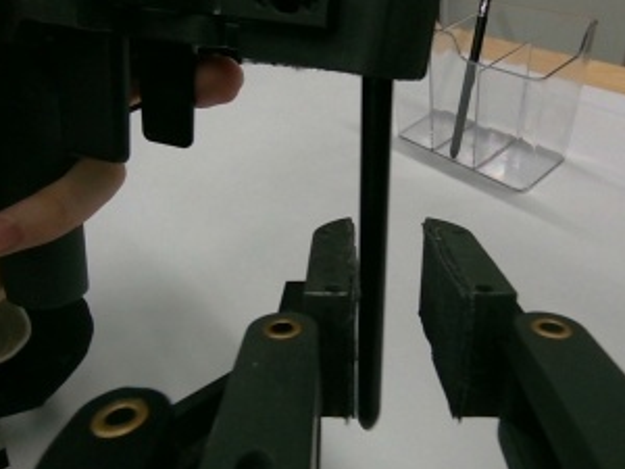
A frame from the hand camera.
The camera sees the box at (542, 94) at a depth of 26 cm.
Between the box at (542, 94) and the surface at (221, 319), the distance is 24 cm.
From the look of it, the surface at (534, 121) is 27 cm from the camera.
